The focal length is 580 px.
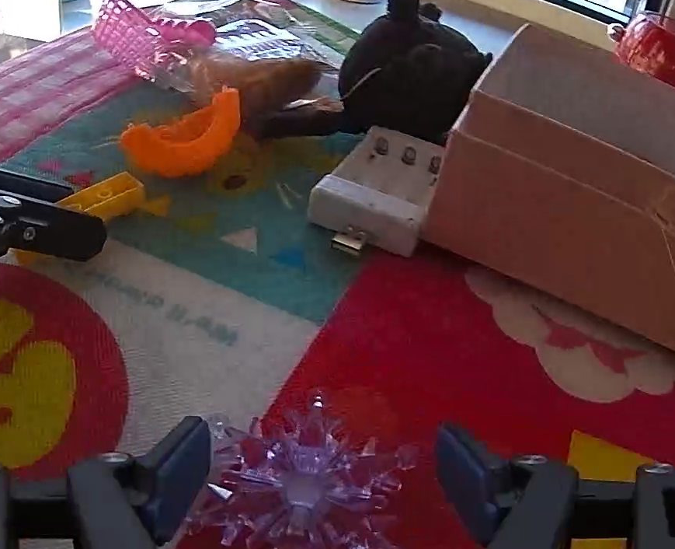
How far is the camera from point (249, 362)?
193 millimetres

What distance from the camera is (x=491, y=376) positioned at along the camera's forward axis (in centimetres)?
20.3

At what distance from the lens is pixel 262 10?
0.363 m

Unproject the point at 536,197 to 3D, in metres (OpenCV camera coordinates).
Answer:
(0.075, -0.029, 0.208)

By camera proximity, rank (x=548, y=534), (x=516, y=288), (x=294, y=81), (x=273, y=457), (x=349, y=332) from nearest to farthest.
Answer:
(x=548, y=534) → (x=273, y=457) → (x=349, y=332) → (x=516, y=288) → (x=294, y=81)

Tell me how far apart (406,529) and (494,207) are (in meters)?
0.126

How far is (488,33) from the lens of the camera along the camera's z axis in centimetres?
233.0

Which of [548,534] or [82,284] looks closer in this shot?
[548,534]

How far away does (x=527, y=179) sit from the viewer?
8.15 inches

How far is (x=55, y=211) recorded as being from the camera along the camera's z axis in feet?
0.626

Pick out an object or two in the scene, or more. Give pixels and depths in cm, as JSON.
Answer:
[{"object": "pink cardboard box", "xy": [648, 205], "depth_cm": 18.8}, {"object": "purple crystal snowflake", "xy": [306, 493], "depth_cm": 15.7}]

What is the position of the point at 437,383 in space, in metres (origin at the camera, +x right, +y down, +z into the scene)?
(0.035, 0.038, 0.198)

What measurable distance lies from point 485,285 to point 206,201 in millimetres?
129

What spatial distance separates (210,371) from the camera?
0.188 metres

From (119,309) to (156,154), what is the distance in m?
0.080

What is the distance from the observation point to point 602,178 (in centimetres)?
19.2

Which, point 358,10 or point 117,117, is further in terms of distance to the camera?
point 358,10

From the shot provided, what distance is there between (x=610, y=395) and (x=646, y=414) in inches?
0.67
